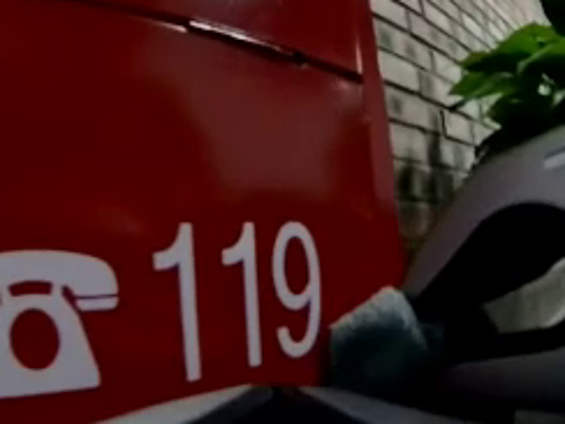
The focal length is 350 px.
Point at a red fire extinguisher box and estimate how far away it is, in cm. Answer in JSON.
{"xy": [17, 68], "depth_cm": 8.5}
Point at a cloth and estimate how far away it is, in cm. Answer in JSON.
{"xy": [383, 344], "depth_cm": 12.2}
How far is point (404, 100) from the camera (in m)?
0.519
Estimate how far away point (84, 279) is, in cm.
9.3
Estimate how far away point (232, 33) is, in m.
0.125
